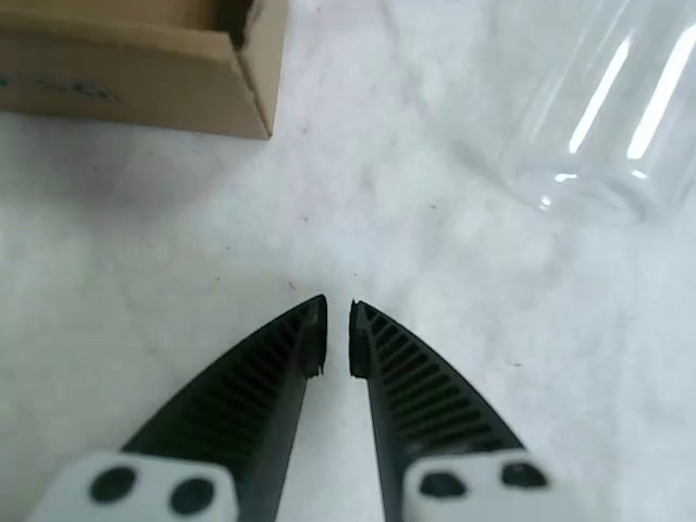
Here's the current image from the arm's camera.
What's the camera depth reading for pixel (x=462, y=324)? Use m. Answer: Approx. 0.146 metres
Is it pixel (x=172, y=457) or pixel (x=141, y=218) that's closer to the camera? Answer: Pixel (x=172, y=457)
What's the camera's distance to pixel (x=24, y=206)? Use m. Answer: Approx. 0.149 metres
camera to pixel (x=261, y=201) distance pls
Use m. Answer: Approx. 0.150 metres
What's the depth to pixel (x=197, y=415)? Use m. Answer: Approx. 0.091 metres
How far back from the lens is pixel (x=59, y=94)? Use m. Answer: Approx. 0.129 metres
